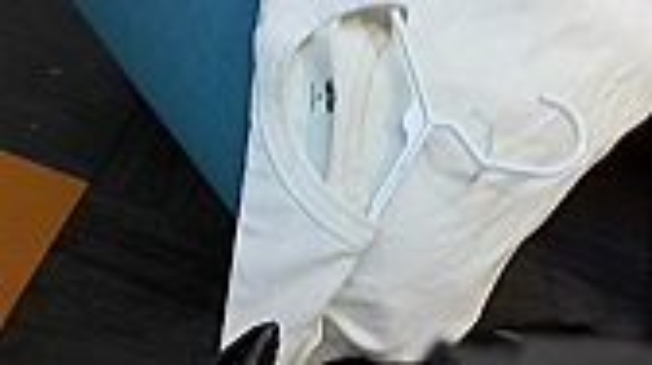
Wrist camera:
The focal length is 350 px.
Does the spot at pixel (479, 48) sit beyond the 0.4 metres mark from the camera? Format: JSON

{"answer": false}

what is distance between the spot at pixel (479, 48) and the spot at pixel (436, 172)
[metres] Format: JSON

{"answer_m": 0.117}

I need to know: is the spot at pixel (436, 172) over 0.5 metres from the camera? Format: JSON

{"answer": false}

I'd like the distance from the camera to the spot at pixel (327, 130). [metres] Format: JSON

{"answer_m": 0.239}

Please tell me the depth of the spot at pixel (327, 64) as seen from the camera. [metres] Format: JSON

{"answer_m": 0.245}

